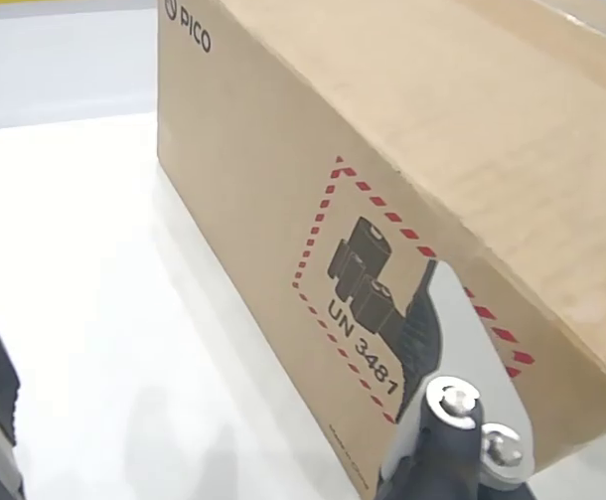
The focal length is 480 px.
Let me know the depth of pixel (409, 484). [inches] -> around 3.0 inches
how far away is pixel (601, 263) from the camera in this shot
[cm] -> around 14.7 centimeters
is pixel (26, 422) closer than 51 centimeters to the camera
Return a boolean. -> true
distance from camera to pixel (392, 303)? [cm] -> around 18.8 centimeters
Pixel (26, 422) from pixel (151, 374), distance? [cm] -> around 7.3 centimeters
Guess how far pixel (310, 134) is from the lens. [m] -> around 0.194 meters
